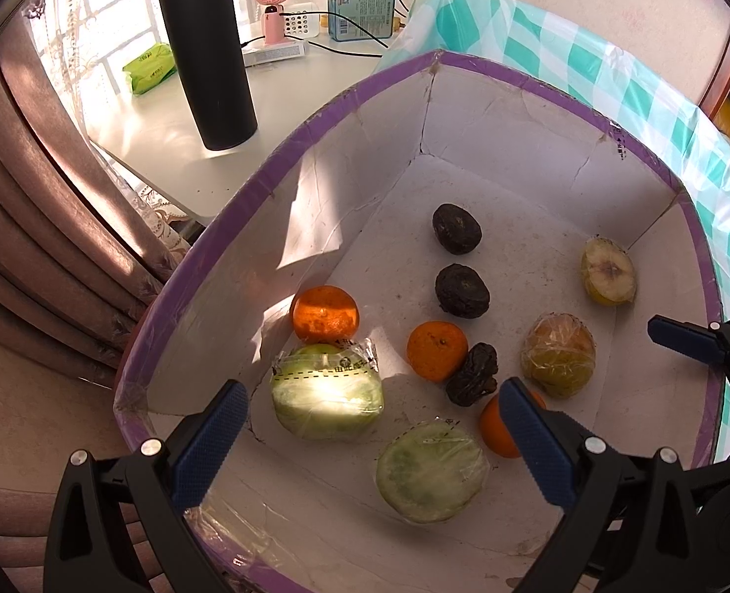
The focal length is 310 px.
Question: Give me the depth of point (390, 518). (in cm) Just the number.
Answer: 15.7

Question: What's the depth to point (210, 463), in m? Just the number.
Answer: 0.073

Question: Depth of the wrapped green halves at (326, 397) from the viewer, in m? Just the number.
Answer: 0.155

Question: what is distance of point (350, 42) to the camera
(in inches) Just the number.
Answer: 17.1

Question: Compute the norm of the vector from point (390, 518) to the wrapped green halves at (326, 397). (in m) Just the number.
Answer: 0.095

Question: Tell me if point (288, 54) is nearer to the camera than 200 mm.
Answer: No.

